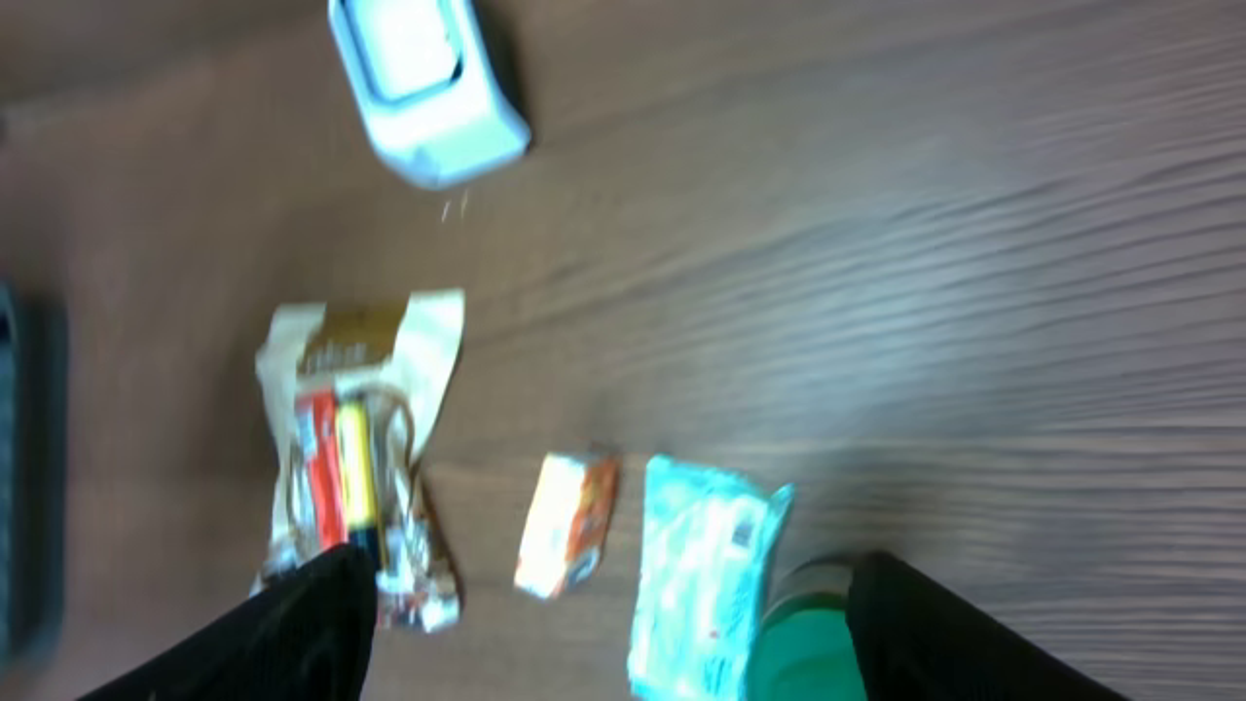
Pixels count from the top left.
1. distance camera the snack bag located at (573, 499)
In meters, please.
0.334 m
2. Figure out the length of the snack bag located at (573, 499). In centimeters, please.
7.6 cm
